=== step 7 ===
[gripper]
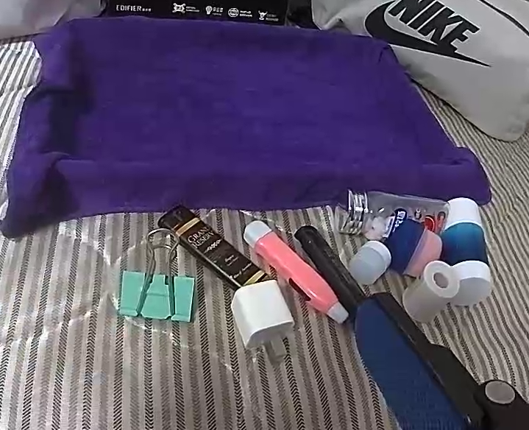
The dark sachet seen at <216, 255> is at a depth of 279 millimetres.
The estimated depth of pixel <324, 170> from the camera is 309 millimetres.
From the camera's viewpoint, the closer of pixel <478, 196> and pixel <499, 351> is pixel <499, 351>.
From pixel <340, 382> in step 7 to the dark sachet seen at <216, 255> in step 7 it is 109 millimetres.
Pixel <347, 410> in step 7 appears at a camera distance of 239 millimetres.
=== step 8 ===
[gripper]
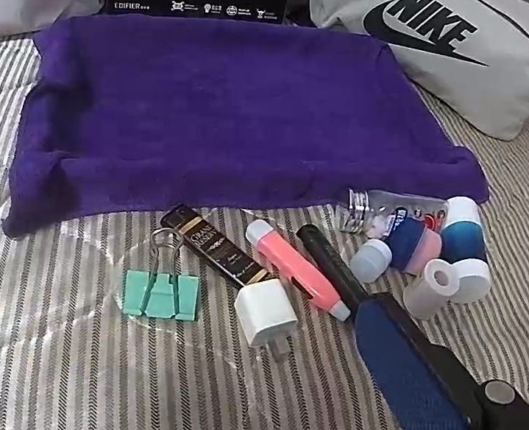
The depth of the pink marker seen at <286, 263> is 287 millimetres.
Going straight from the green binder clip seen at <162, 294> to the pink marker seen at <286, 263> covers 80 millimetres.
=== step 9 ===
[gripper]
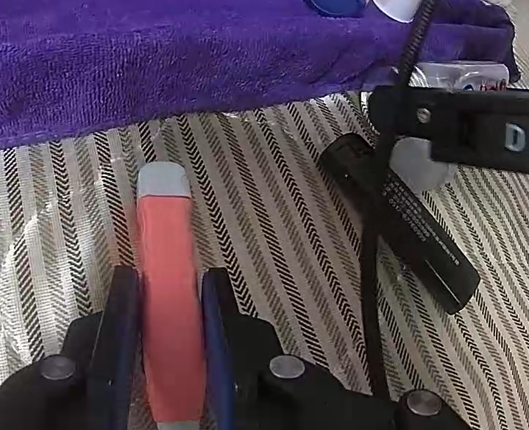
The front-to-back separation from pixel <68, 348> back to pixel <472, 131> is 33 millimetres.
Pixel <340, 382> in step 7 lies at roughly 250 millimetres from the camera.
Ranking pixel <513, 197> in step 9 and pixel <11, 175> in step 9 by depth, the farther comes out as pixel <513, 197> in step 9.
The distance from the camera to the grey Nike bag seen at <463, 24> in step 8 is 410 millimetres.
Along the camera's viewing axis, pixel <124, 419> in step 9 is 75 millimetres out.
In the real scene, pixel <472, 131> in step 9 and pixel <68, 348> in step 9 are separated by 116 millimetres, point to point.
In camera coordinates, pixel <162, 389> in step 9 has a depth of 107 millimetres.
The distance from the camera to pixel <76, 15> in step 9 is 163 millimetres.
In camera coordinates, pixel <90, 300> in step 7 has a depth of 249 millimetres.
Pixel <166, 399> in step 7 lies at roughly 222 millimetres from the camera.
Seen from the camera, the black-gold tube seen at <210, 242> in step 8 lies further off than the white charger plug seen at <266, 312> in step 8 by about 40 millimetres.
